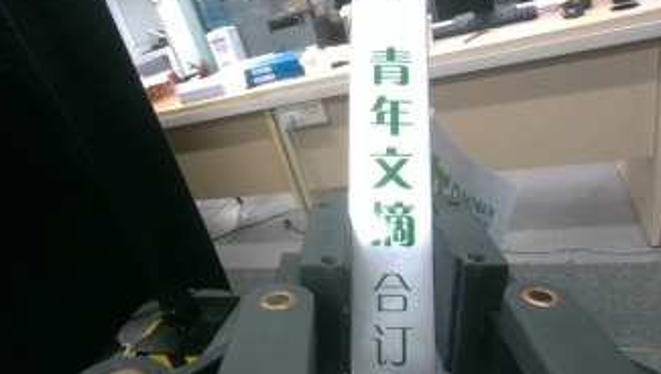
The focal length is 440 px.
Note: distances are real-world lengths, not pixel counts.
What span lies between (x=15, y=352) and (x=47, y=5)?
94.2cm

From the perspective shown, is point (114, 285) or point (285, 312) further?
point (114, 285)

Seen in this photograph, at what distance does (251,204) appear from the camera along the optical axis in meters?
2.48

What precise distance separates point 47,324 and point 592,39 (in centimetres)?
171.0

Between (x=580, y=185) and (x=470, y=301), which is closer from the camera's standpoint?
(x=470, y=301)

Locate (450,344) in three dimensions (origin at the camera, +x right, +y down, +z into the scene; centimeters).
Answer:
(2.3, 3.0, 8.2)

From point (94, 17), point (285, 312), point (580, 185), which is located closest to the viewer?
point (285, 312)

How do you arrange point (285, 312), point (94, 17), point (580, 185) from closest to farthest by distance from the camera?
point (285, 312), point (94, 17), point (580, 185)

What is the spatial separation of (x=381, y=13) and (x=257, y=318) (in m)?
0.08

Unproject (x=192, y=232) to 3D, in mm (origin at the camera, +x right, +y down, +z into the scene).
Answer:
(-454, 152, 1471)

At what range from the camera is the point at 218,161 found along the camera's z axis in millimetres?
1719

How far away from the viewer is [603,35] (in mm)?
1087

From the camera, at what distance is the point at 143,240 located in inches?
57.44

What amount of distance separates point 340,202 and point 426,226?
0.071ft

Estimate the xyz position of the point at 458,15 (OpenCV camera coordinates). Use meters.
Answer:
(0.484, -0.647, 1.660)

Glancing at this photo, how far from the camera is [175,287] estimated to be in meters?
1.57

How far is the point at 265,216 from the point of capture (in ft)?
7.53

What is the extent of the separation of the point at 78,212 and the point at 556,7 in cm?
163.1

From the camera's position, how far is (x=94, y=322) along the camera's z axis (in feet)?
4.81

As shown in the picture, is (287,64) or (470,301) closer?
(470,301)

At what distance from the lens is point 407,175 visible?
0.10 metres

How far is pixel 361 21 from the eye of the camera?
0.352 ft

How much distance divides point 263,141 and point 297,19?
10.493ft
